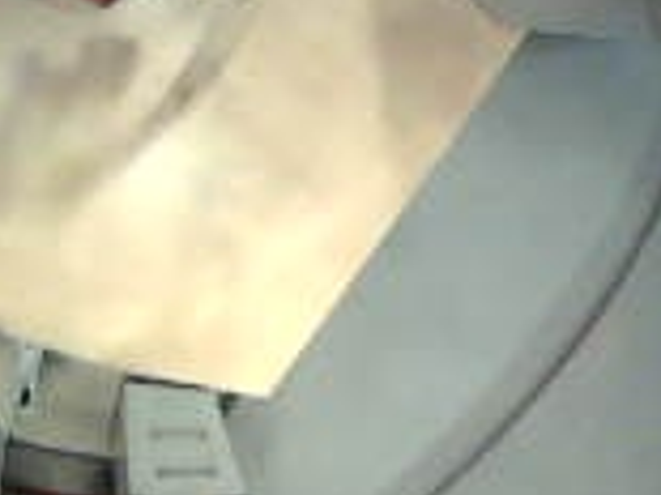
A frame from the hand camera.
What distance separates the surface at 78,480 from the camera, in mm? 978 mm.
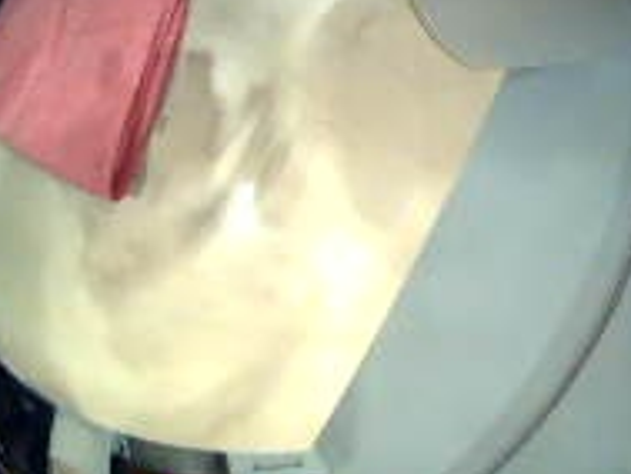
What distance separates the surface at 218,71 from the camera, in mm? 158 mm.
